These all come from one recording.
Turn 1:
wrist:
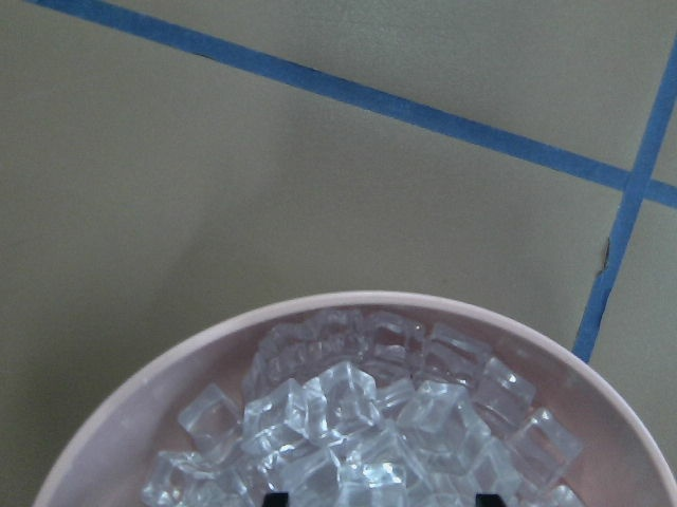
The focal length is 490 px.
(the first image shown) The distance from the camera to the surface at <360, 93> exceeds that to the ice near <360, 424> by 4.6 centimetres.
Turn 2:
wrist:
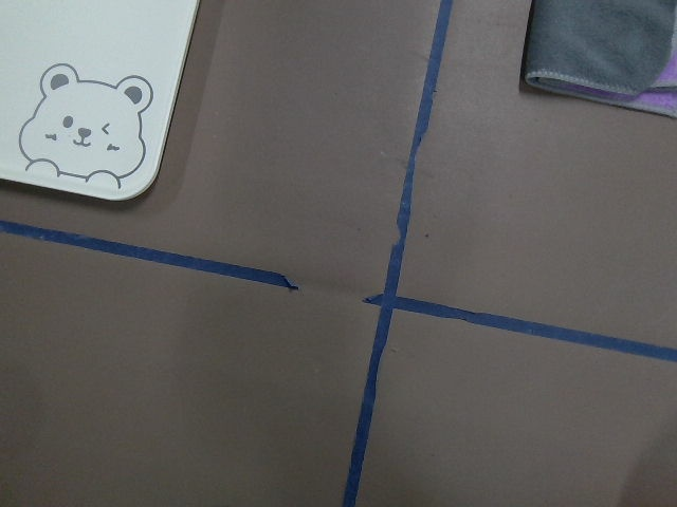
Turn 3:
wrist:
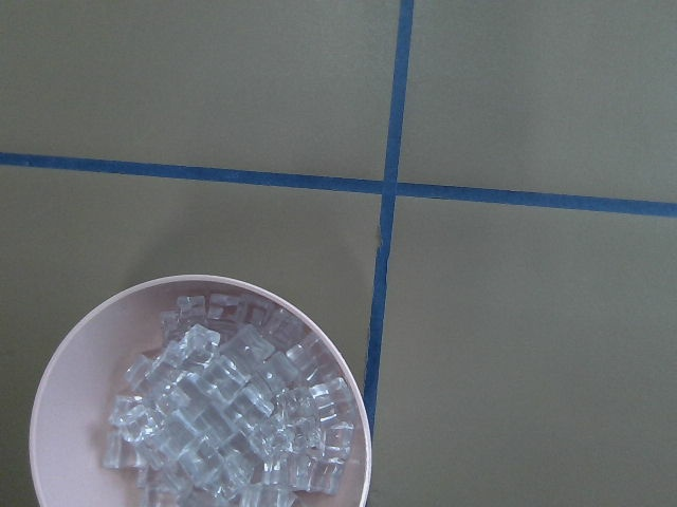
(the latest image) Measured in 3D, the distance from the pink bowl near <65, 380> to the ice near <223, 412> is 9.9 centimetres.
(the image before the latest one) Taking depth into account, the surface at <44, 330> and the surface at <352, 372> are 25.5 centimetres apart.
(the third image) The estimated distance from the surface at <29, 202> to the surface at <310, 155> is 23.0 centimetres.
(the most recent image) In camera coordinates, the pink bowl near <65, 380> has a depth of 30.1 centimetres.
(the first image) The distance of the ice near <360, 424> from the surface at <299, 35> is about 16.9 centimetres.
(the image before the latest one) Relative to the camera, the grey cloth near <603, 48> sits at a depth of 38.8 centimetres.
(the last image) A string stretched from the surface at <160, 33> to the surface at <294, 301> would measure 23.5 centimetres.
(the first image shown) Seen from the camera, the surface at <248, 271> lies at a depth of 22.8 centimetres.
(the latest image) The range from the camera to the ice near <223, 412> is 31.7 centimetres.
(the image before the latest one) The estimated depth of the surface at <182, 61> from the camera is 41.3 centimetres.
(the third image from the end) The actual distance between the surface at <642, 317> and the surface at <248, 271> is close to 19.4 centimetres.
